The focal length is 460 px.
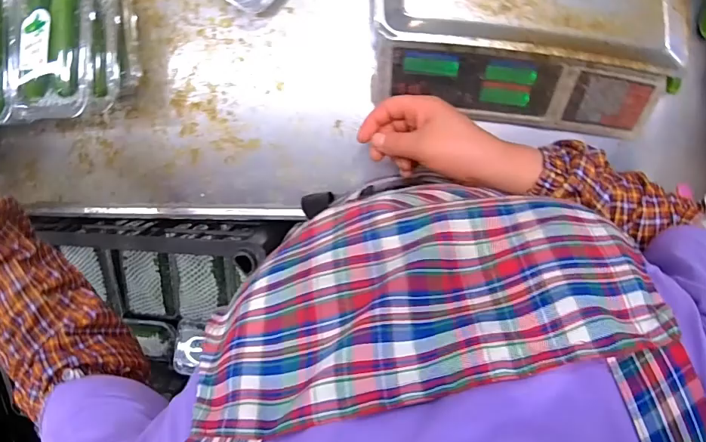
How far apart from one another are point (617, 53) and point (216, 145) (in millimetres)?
459

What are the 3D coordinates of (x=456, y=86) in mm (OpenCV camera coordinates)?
(110, -136, 457)

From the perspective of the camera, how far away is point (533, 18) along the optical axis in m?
0.384

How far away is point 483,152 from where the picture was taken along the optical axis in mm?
366

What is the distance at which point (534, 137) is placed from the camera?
493 mm

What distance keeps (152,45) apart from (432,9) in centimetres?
34.8

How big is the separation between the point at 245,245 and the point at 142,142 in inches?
8.30

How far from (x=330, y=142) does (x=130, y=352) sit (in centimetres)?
31.2

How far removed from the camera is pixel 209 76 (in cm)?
51.5

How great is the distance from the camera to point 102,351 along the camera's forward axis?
1.059 ft

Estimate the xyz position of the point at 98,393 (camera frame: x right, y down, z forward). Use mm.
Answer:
(-171, 123, 269)

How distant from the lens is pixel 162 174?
54.8 centimetres

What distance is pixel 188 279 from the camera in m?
0.726

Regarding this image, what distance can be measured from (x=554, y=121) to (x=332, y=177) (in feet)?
0.867

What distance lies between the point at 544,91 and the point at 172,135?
1.430 ft

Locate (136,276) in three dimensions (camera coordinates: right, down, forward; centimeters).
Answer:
(-37.3, 10.0, 73.9)

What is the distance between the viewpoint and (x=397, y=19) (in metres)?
0.384

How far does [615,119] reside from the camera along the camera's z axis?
45.8 cm
